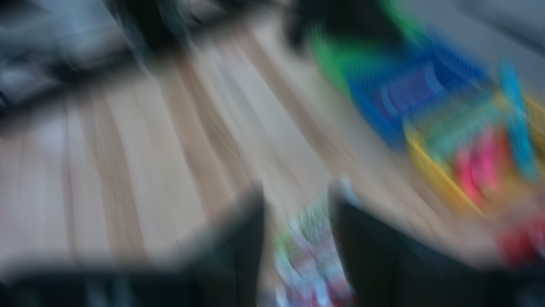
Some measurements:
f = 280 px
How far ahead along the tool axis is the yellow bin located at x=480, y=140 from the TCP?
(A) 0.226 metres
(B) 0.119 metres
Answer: A
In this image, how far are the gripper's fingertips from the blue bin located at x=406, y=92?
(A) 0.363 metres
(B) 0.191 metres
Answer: A
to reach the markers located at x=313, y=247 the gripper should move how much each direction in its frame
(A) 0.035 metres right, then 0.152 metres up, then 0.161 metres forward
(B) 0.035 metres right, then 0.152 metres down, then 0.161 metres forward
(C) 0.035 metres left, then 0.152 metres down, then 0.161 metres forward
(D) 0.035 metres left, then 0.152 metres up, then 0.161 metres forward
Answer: B
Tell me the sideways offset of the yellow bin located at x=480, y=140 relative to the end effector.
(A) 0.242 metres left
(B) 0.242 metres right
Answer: B
